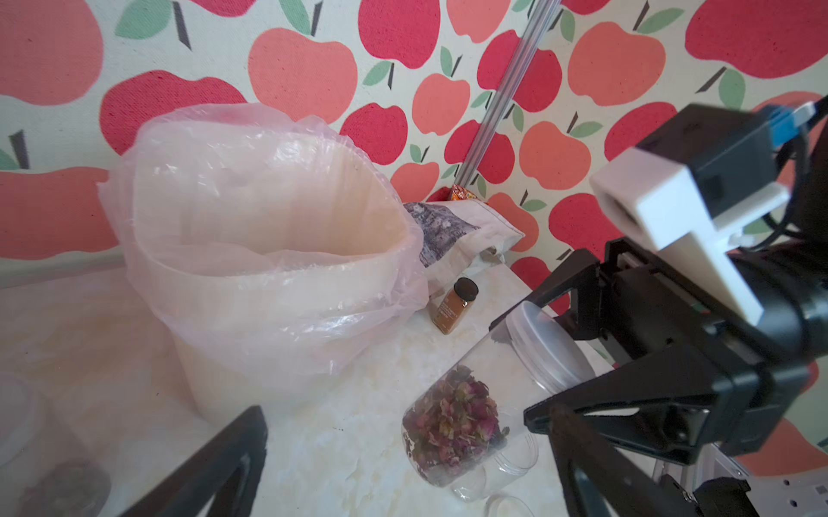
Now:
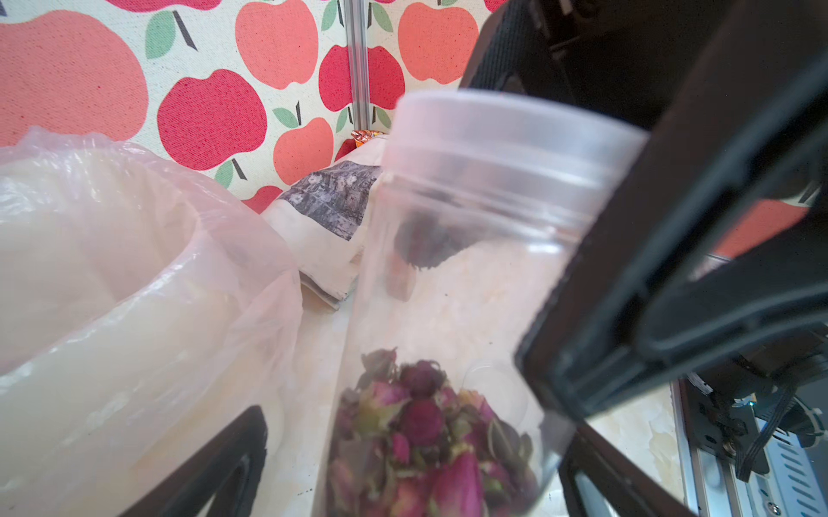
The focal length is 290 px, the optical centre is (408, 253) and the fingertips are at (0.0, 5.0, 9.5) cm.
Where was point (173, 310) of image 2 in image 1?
[390, 270]
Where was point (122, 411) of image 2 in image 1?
[349, 307]
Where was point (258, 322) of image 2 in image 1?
[411, 298]
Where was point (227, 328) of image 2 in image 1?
[399, 293]
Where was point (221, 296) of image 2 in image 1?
[401, 273]
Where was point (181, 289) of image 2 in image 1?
[398, 262]
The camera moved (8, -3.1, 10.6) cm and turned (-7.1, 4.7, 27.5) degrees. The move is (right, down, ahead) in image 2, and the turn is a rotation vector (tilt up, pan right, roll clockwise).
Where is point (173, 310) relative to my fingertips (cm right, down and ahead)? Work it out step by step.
In image 1: (390, 270)
Lens distortion: small
Without the rotation = (390, 270) rotated by (7.1, -4.7, -27.5) degrees = (368, 247)
Disparity in x = 368 − 173 = 195 px
Pixels from centre = 368 − 408 = -40 px
Depth = (focal length × move right − pixels from centre × move ahead) / disparity = (290 × 8 − (-40) × 10.6) / 195 = (2320 − (-424)) / 195 = 2744 / 195 = 14.1 cm
Right of the camera ≈ -11.4 cm
Down from the camera ≈ 2.6 cm
Offset = (right, down, depth) − fingertips = (-11.4, 2.6, 14.1) − (0.0, 5.0, 9.5) = (-11.4, -2.4, 4.6) cm
Between the fingers? no
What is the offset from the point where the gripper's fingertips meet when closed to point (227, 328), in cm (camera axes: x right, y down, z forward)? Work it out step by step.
In image 1: (399, 293)
Lens distortion: small
Without the rotation = (399, 293) rotated by (7.1, -4.7, -27.5) degrees = (387, 263)
Disparity in x = 387 − 227 = 160 px
Pixels from centre = 387 − 408 = -21 px
Depth = (focal length × move right − pixels from centre × move ahead) / disparity = (290 × 8 − (-21) × 10.6) / 160 = (2320 − (-222.6)) / 160 = 2542.6 / 160 = 15.9 cm
Right of the camera ≈ -9.9 cm
Down from the camera ≈ 3.9 cm
Offset = (right, down, depth) − fingertips = (-9.9, 3.9, 15.9) − (0.0, 5.0, 9.5) = (-9.9, -1.1, 6.4) cm
Between the fingers? no
